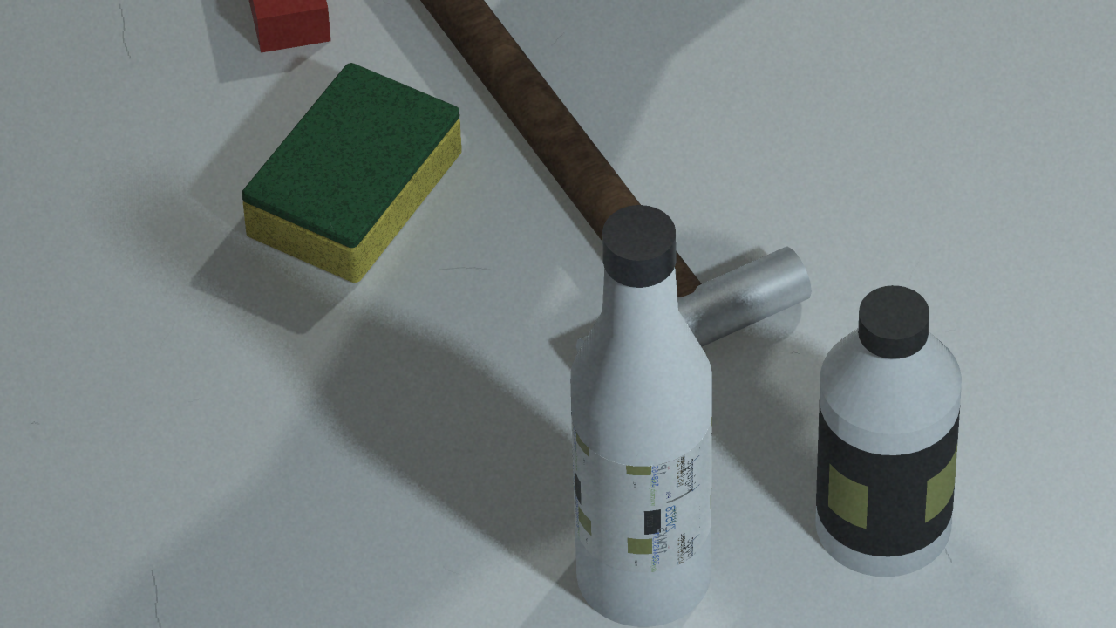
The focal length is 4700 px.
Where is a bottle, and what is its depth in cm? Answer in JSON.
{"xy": [642, 435], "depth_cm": 197.1}
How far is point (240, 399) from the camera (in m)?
2.163
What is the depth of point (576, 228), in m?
2.225
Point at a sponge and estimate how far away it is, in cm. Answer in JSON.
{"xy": [352, 172], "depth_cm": 220.8}
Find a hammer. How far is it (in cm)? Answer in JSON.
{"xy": [600, 180], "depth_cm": 221.0}
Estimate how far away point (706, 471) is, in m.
2.018
